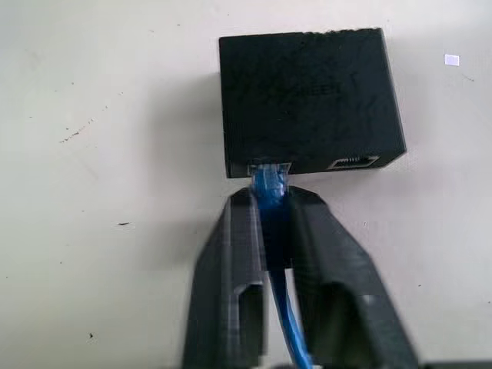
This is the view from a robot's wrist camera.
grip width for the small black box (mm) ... 52
